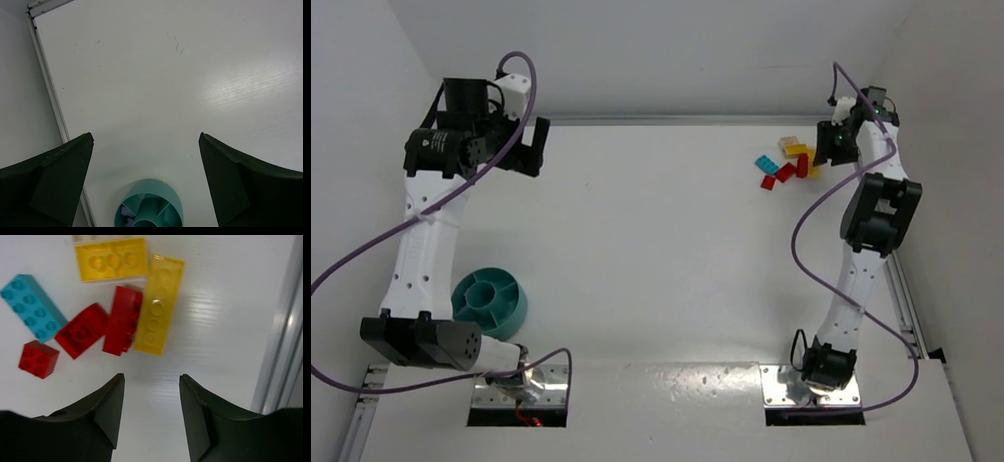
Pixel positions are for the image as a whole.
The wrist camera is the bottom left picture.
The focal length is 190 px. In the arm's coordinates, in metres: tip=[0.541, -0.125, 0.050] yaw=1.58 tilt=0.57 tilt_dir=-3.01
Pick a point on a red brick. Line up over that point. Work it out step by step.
Red brick: at (122, 320)
Spot straight below the gripper: (155, 356)
Gap right in the image: about -0.030 m
Gap up in the image: about 0.041 m
Image right, in the arm's axes = (cos(yaw), sin(yaw)) = (cos(1.58), sin(1.58)) = (-0.009, 1.000)
Image up, in the arm's axes = (-sin(yaw), cos(yaw)) = (-1.000, -0.009)
Move = gap right * image right + gap up * image up = -0.030 * (-0.009, 1.000) + 0.041 * (-1.000, -0.009) = (-0.041, -0.030) m
Goal = tip + move = (0.541, -0.125) + (-0.041, -0.030) = (0.500, -0.155) m
Length of the move = sqrt((-0.041)^2 + (-0.030)^2) = 0.051 m
Already lined up (within 0.02 m)? 0.051 >= 0.02, so no
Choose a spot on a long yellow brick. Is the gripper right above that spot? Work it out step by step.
Long yellow brick: at (158, 303)
Spot straight below the gripper: (155, 356)
Gap right in the image: about 0.004 m
Gap up in the image: about 0.055 m
Image right, in the arm's axes = (cos(yaw), sin(yaw)) = (cos(1.58), sin(1.58)) = (-0.009, 1.000)
Image up, in the arm's axes = (-sin(yaw), cos(yaw)) = (-1.000, -0.009)
Move = gap right * image right + gap up * image up = 0.004 * (-0.009, 1.000) + 0.055 * (-1.000, -0.009) = (-0.055, 0.004) m
Goal = tip + move = (0.541, -0.125) + (-0.055, 0.004) = (0.486, -0.121) m
Length of the move = sqrt((-0.055)^2 + 0.004^2) = 0.055 m
Lined up (within 0.02 m)? 0.055 >= 0.02, so no
